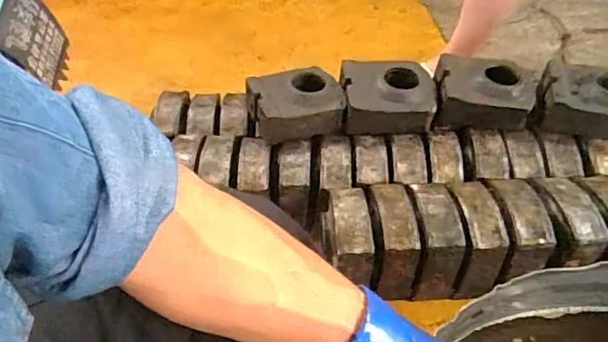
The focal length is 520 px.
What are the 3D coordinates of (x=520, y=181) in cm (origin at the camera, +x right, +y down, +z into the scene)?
(40.9, 2.2, 103.0)

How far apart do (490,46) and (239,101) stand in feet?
2.984

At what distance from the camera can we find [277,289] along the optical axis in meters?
0.341

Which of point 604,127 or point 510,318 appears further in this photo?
point 604,127

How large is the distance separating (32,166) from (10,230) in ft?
0.113

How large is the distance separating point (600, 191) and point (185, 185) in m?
0.904

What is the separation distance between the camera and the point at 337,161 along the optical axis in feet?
3.474

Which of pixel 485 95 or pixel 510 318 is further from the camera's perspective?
pixel 485 95

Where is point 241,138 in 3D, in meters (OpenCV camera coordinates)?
(-0.139, -0.069, 1.129)

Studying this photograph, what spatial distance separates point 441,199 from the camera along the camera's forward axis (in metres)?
0.982

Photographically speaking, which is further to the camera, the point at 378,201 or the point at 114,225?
the point at 378,201

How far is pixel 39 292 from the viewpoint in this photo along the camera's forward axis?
310mm

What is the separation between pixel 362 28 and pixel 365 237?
3.652 feet

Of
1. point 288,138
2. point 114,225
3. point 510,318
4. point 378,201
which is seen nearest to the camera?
point 114,225

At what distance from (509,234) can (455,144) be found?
0.234 metres

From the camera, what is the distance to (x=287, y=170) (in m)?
1.039

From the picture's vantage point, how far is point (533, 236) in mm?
924

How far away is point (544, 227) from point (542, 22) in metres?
1.219

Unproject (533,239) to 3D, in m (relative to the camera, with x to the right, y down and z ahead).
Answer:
(0.390, 0.121, 0.920)

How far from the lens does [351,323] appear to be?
13.72 inches

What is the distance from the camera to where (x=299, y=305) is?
342 millimetres

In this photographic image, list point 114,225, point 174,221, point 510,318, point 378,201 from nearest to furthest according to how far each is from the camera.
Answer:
point 114,225 < point 174,221 < point 510,318 < point 378,201

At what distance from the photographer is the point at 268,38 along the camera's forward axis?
179.9cm
